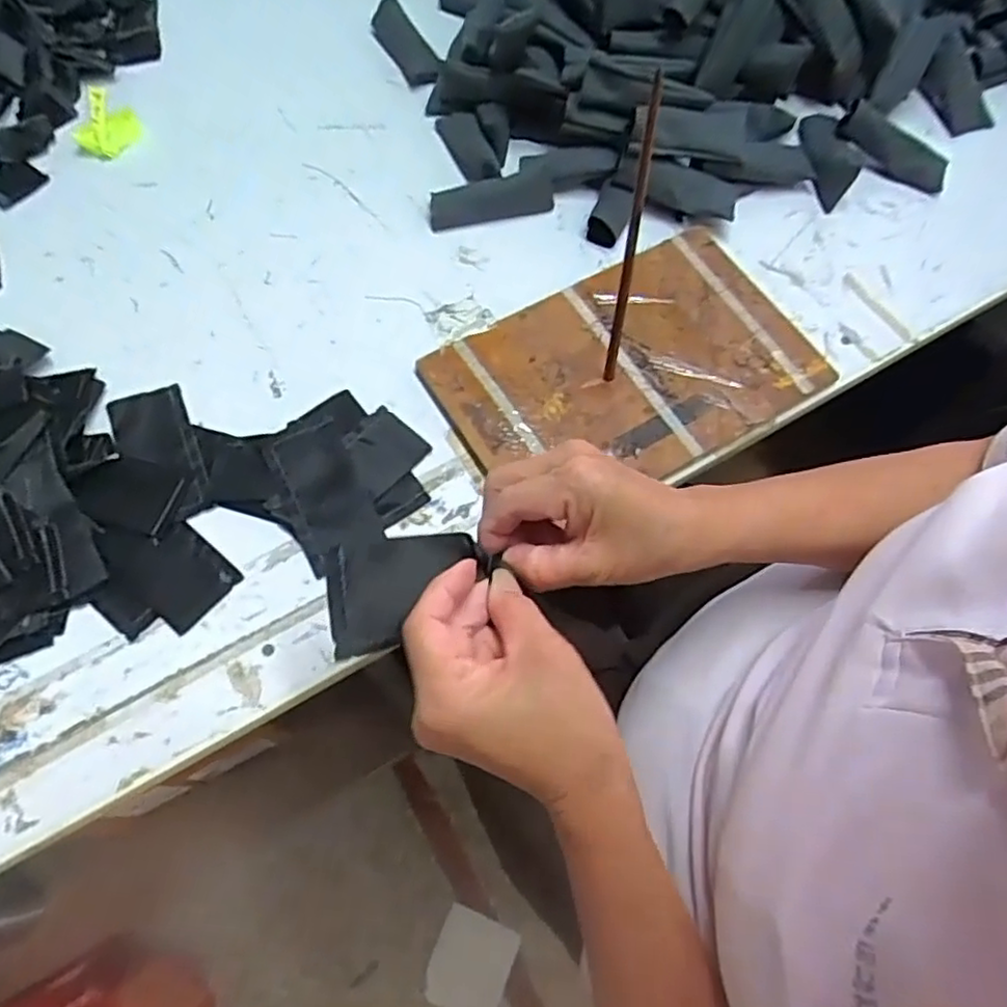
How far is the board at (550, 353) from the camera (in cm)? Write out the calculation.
Edge pixels: (471, 460), (782, 313)
Real size ≈ 26.2 cm
Apparent size = √((782 − 471)² + (460 − 313)²) = 344 px
Focal length ≈ 700 px
Depth = focal length × real size ÷ apparent size = 700 × 26.2 ÷ 344 = 53.3 cm
